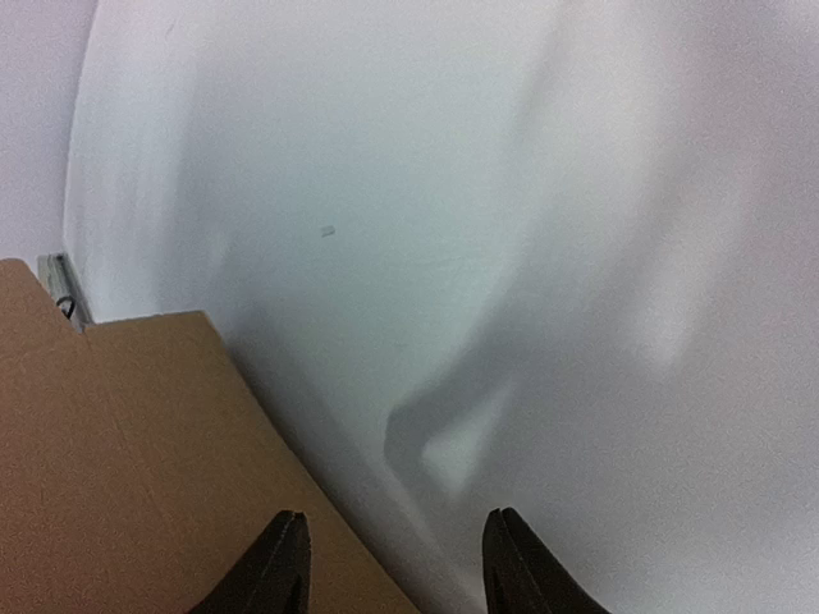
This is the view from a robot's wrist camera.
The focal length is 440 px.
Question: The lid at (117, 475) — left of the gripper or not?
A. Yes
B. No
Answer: A

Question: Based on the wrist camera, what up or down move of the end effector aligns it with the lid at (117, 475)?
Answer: Up by 0.007 m.

